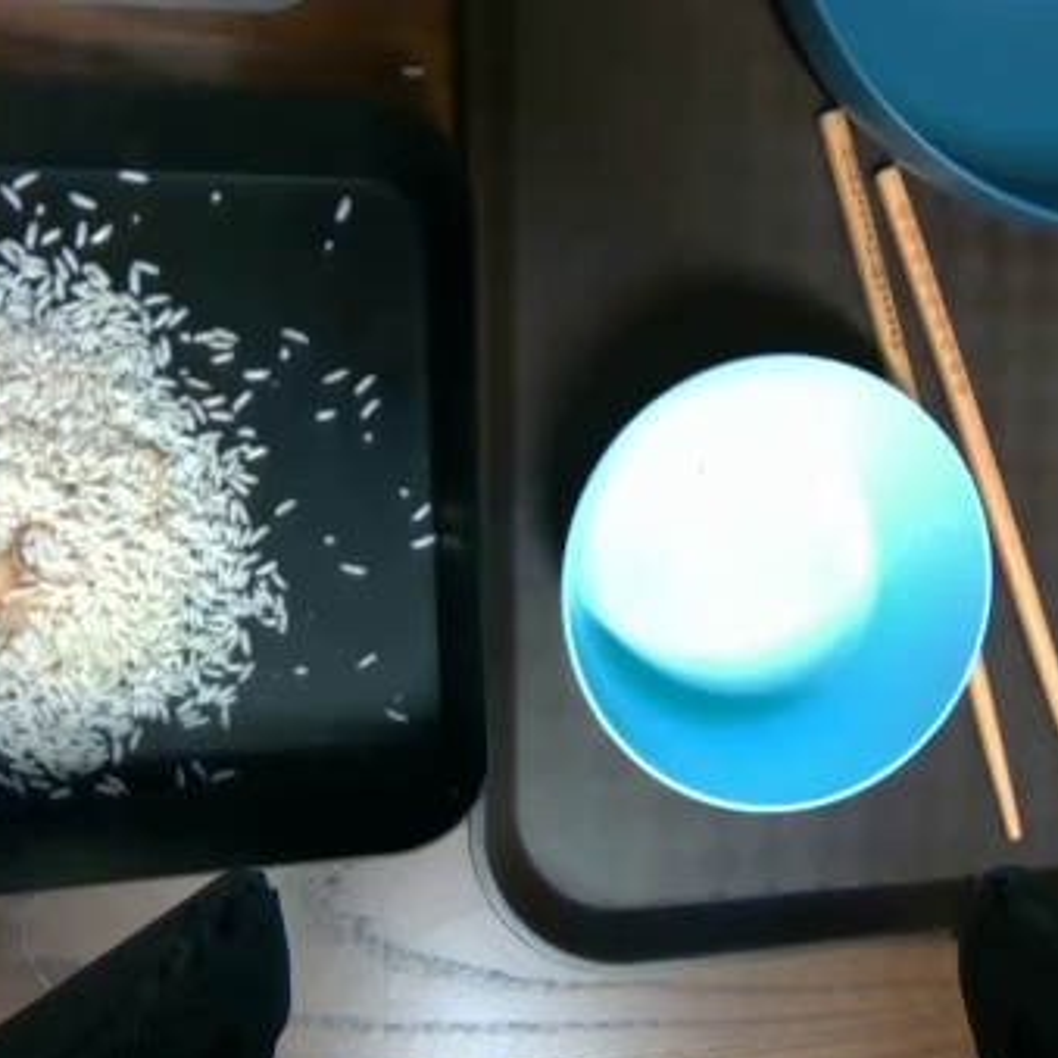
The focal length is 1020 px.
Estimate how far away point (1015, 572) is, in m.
0.333
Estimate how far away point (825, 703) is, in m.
0.305
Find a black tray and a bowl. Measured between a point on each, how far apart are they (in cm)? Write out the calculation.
Black tray: pixel (354, 781), depth ~ 29.0 cm
Bowl: pixel (778, 535), depth ~ 31.1 cm
Difference across the image ~ 14.3 cm
Depth difference = 31.1 - 29.0 = 2.1 cm
Distance = sqrt(difference across the image**2 + depth difference**2) = sqrt(14.3**2 + 2.1**2) = 14.5 cm
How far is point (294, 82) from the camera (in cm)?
27.2
